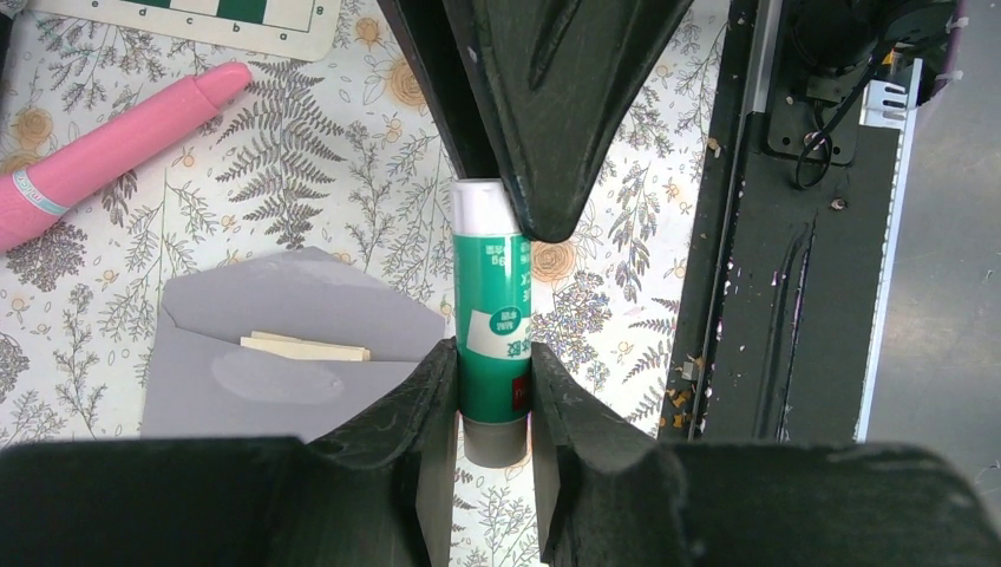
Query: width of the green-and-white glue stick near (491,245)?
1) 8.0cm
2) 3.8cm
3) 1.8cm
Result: 3) 1.8cm
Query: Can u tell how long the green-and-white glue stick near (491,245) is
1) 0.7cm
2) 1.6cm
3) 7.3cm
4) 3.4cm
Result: 3) 7.3cm
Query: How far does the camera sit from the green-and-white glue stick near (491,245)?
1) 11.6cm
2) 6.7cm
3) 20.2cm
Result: 1) 11.6cm
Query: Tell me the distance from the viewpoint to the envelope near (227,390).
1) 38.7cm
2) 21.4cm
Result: 1) 38.7cm
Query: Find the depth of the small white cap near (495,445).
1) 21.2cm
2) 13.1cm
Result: 2) 13.1cm
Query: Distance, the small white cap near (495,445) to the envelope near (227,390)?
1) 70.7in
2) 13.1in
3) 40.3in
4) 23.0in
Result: 2) 13.1in
